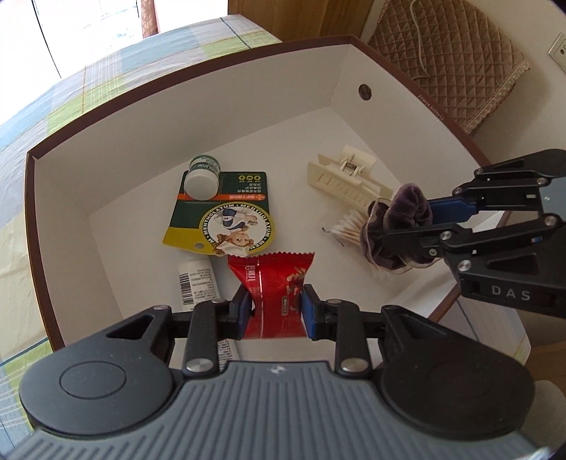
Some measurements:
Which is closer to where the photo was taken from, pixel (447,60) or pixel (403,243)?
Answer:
Should be pixel (403,243).
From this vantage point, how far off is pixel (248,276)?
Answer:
About 14.4 centimetres from the camera.
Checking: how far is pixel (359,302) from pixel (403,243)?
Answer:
About 10.2 centimetres.
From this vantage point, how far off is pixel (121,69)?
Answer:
Estimated at 33.9 centimetres.
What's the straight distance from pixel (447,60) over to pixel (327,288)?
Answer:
Approximately 66.3 centimetres.
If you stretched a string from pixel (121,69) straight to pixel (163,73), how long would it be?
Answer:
Somewhere around 9.5 centimetres.
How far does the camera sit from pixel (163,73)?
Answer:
33.9 centimetres, roughly.
